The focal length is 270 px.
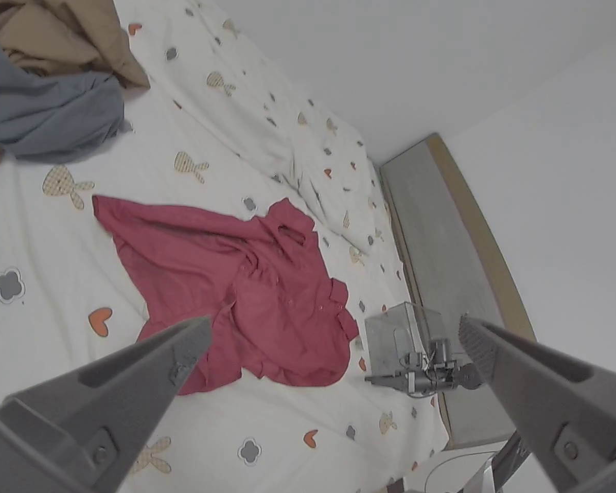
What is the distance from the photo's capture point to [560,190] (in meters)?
0.892

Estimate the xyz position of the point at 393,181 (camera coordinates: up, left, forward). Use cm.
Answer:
(36.4, -49.4, 146.2)

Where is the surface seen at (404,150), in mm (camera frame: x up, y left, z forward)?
(564, -576, 1457)

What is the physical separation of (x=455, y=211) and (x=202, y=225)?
110.0 cm

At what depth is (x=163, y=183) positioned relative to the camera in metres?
0.491

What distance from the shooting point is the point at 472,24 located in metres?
0.768

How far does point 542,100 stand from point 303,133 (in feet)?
4.518

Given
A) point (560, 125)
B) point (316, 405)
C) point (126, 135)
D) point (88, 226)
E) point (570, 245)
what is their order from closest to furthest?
point (88, 226) → point (126, 135) → point (316, 405) → point (570, 245) → point (560, 125)

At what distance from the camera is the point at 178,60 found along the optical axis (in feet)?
1.817

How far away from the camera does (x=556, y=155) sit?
927 mm

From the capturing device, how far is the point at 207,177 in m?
0.583

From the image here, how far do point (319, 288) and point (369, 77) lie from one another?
96.0 cm

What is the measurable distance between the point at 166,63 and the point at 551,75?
6.158ft

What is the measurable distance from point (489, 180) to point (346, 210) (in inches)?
34.76

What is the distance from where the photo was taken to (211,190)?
1.906 feet

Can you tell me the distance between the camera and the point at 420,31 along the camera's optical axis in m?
0.825

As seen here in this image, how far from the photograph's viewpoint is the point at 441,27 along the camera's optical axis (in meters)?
0.800

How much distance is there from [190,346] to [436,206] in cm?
133.0

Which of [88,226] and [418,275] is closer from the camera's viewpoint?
[88,226]

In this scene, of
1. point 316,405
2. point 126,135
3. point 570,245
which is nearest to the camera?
point 126,135

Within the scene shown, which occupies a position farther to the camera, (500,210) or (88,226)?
(500,210)

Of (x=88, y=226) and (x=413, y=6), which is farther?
(x=413, y=6)

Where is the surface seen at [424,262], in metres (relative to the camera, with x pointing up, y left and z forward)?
(-0.086, -0.537, 1.184)
